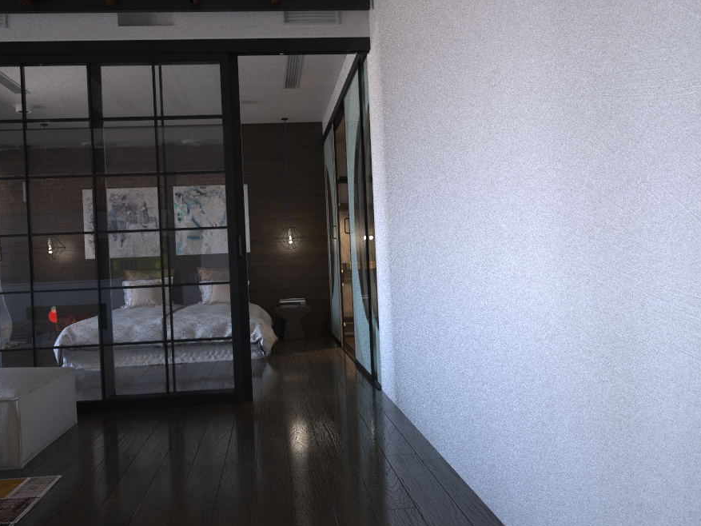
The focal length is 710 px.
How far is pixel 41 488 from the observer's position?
302cm

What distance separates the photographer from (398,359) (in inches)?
170

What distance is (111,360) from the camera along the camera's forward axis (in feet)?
15.4

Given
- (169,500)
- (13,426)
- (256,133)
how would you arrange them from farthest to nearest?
(256,133)
(13,426)
(169,500)

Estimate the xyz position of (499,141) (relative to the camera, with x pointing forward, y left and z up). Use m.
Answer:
(2.29, -0.48, 0.39)

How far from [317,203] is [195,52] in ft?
14.6

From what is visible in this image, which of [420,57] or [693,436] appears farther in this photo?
[420,57]

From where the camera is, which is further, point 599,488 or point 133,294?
point 133,294

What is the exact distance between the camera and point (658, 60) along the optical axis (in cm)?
136

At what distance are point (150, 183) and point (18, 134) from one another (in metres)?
0.90

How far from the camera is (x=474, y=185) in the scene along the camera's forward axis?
8.49 feet

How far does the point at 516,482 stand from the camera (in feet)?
7.45

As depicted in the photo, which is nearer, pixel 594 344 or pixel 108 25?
pixel 594 344

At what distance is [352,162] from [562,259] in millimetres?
4342

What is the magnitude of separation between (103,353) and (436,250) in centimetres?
258

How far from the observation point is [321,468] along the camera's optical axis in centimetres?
318

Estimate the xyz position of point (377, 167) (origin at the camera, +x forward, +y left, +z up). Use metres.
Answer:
(4.79, -0.18, 0.64)

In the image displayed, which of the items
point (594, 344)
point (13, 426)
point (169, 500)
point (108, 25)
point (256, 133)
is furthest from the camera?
point (256, 133)

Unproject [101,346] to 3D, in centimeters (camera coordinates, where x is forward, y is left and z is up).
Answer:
(467, 165, -55)

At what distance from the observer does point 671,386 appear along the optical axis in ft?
4.49

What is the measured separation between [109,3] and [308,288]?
511 centimetres

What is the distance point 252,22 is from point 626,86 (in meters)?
3.72

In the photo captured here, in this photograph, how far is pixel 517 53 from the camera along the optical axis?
2.10 meters
